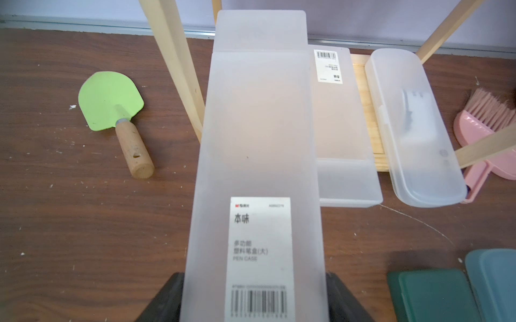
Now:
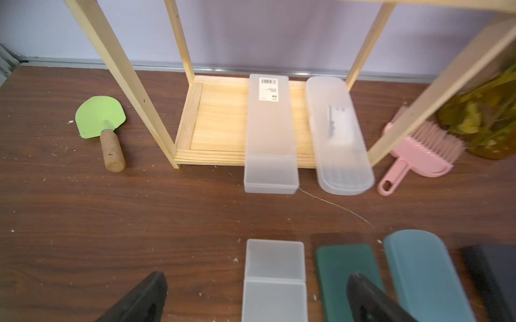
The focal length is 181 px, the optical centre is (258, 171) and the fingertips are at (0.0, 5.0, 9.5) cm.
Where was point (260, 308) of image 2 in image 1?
out of view
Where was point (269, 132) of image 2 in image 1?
[337, 127]
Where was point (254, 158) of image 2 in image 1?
[324, 164]
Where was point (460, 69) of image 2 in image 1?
out of view
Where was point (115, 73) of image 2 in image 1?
[168, 52]
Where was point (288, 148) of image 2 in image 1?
[363, 149]
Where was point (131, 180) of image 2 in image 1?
[161, 186]
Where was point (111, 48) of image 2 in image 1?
[171, 19]
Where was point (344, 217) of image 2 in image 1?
[419, 231]
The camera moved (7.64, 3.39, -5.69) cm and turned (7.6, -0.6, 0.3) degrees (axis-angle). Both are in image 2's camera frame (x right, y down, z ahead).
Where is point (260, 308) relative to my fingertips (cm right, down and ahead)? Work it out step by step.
Same point in image 1: out of view, so can't triangulate
Depth by eye ≈ 19.8 cm
Right of the camera ≈ 0.3 cm
Down from the camera ≈ 14.0 cm
From the fingertips = (right, down, depth) - fingertips = (0.3, 14.0, 19.8) - (0.0, 5.0, 9.5) = (0.3, 9.0, 10.3) cm
Between the fingers? no
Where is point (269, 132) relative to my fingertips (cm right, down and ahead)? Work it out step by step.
Same point in image 1: (337, 127)
Lens distortion: small
Corrected for the turn = (337, 127) rotated by (-7.6, 0.6, -0.3) degrees = (337, 151)
Parallax in x = 337 - 269 = 68 px
Pixels from centre = 337 - 258 = 79 px
Depth = (focal length × move right - pixels from centre × move ahead) / parallax = (181 × 7.64 - 79 × (-5.69)) / 68 = (1382.84 - (-449.51)) / 68 = 1832.35 / 68 = 26.9 cm
Right of the camera ≈ 1.7 cm
Down from the camera ≈ -5.5 cm
From the fingertips = (right, down, depth) - fingertips = (1.7, -5.5, 26.9) - (0.0, 5.0, 9.5) = (1.7, -10.5, 17.4) cm
Between the fingers? no
